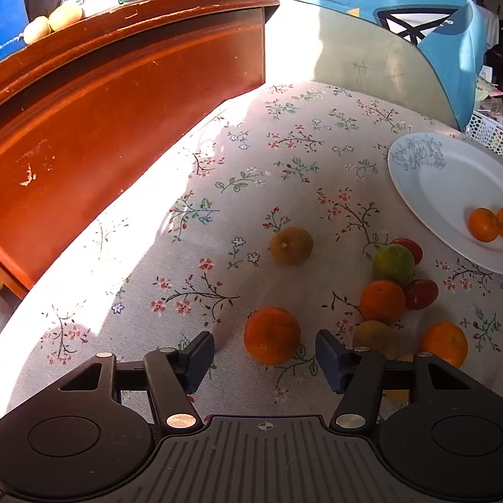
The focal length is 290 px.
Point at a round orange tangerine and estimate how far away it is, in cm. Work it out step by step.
Position in the image: (272, 335)
Edges: (272, 307), (272, 365)
Span in the image = 365 − 307 = 58 px
Actual span ≈ 3.2 cm
Distance from the camera = focal length × actual span ÷ span in the image = 290 × 3.2 ÷ 58 = 16.0 cm
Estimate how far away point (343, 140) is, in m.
0.290
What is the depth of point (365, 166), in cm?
26.2
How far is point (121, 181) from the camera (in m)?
0.252
